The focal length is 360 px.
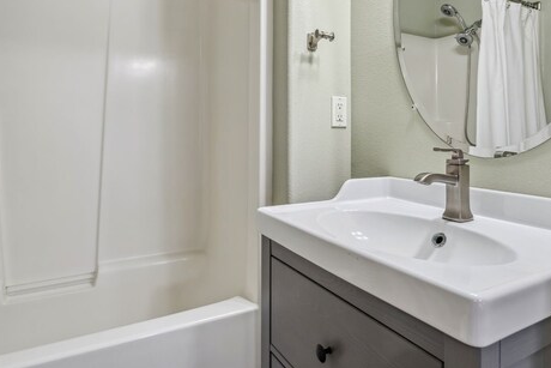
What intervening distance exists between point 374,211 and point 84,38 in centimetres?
153

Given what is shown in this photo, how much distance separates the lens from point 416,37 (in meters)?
1.10

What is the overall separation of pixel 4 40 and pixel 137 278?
1.19m

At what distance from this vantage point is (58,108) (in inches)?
64.6

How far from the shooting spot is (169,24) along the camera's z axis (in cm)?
184

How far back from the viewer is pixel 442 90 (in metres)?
1.03

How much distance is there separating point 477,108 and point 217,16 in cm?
133

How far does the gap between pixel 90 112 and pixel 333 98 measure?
45.0 inches

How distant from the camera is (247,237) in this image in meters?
1.47

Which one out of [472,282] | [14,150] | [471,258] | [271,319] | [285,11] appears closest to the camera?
[472,282]

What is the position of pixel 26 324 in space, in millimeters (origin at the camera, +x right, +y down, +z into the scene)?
(-1007, 564, 1565)

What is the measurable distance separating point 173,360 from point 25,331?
2.63 ft

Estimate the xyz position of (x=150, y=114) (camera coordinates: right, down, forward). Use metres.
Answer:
(-0.63, -0.35, 1.83)

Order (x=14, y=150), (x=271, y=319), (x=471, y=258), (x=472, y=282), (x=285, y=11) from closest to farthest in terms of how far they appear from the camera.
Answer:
(x=472, y=282) < (x=471, y=258) < (x=271, y=319) < (x=285, y=11) < (x=14, y=150)

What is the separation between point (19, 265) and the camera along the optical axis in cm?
161

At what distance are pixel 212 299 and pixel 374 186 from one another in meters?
0.99

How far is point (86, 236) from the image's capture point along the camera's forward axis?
1728mm

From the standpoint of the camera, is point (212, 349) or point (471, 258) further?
point (212, 349)

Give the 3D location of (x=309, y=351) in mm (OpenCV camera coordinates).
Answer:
(76, 359, 806)

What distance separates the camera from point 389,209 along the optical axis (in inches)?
39.9

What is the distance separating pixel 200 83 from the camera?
194 centimetres

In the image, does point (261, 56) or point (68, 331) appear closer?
point (261, 56)

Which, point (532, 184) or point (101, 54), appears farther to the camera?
point (101, 54)
